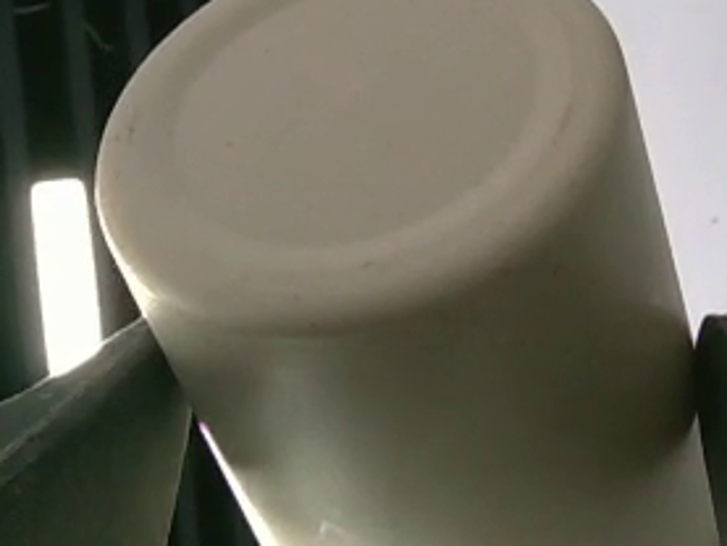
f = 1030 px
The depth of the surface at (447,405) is 11.4 cm.
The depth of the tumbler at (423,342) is 10.8 cm.
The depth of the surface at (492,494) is 12.5 cm.
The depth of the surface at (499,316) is 10.8 cm.
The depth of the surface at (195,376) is 12.4 cm.
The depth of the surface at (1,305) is 187.5 cm.
